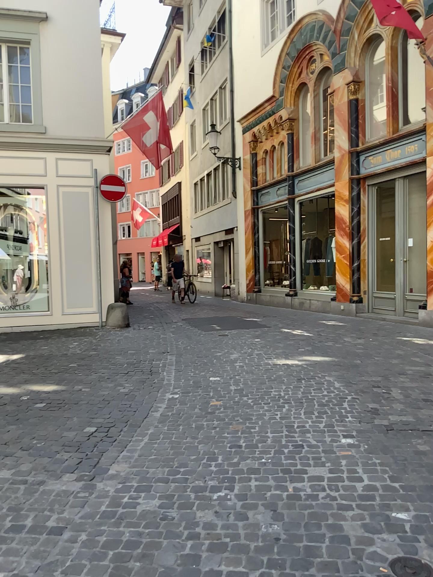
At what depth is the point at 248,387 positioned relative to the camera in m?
4.88

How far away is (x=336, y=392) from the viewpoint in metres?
4.59

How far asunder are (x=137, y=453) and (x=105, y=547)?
1119mm

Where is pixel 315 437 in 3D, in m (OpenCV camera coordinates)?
(0.72, 1.10, 3.50)

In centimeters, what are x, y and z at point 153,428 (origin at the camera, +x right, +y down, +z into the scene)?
(-52, 115, 389)

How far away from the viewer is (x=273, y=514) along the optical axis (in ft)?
8.14

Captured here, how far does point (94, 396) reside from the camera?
4.72 metres

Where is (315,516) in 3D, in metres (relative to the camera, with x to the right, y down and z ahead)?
(0.50, 1.17, 2.45)

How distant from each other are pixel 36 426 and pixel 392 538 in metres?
2.87

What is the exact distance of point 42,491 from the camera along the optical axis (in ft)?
9.28

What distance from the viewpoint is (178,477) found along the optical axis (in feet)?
9.67

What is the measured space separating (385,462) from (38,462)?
7.53 feet

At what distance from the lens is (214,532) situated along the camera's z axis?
92.1 inches

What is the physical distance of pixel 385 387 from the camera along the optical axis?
4.67 meters

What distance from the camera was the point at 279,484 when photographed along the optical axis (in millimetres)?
2793
